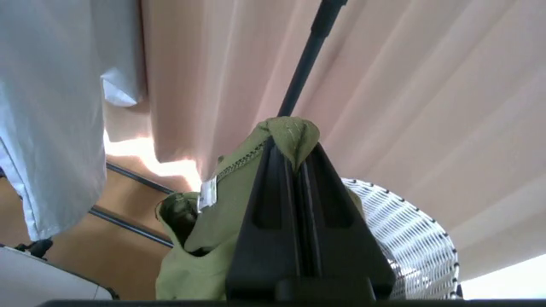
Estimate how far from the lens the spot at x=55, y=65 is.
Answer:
~16.2 inches
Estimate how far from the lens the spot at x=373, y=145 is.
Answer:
~28.0 inches
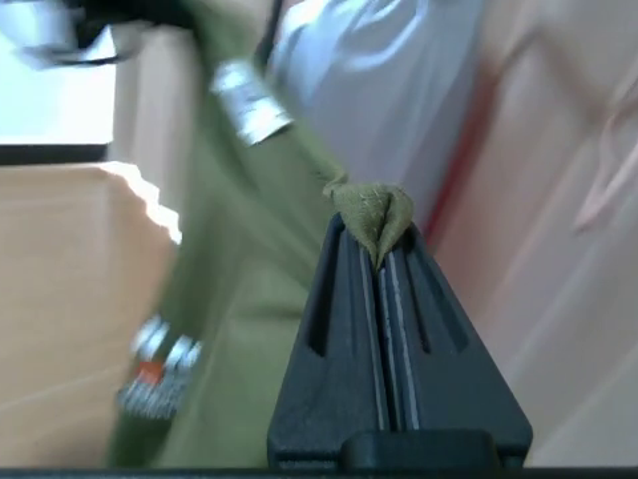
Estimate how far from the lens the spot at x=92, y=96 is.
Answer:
~66.6 inches
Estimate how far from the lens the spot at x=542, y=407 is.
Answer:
~24.9 inches
